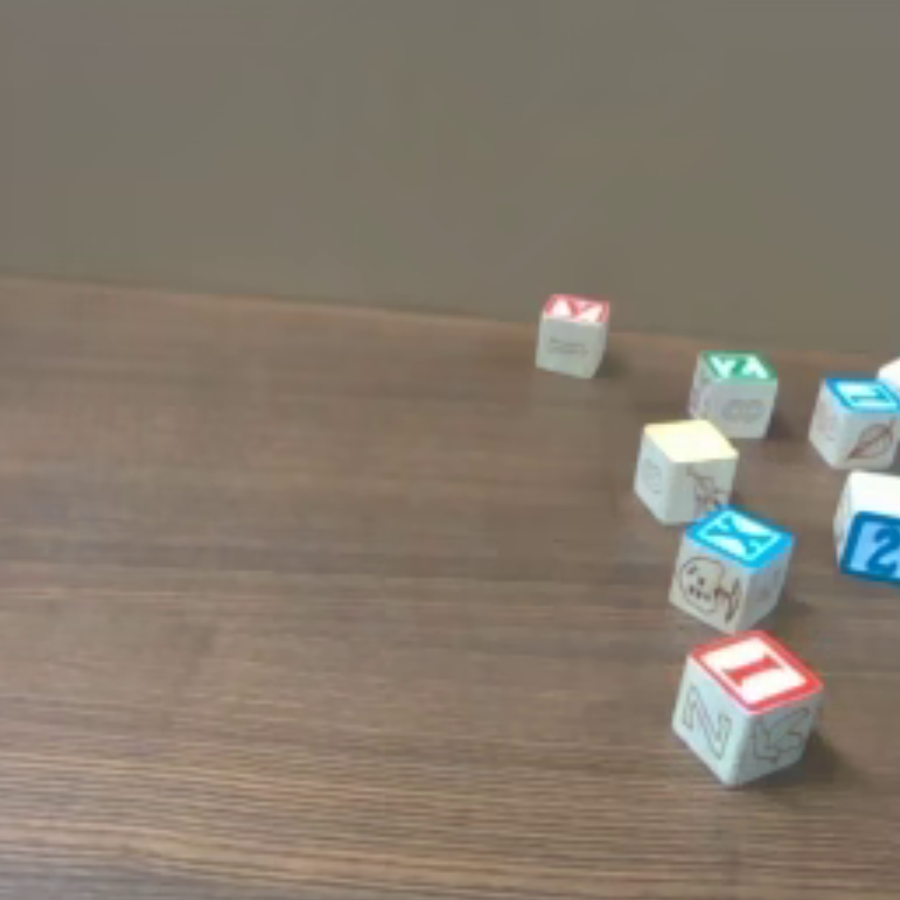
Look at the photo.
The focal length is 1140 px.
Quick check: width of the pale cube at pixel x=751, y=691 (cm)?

4.6 cm

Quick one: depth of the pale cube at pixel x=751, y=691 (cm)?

33.0 cm

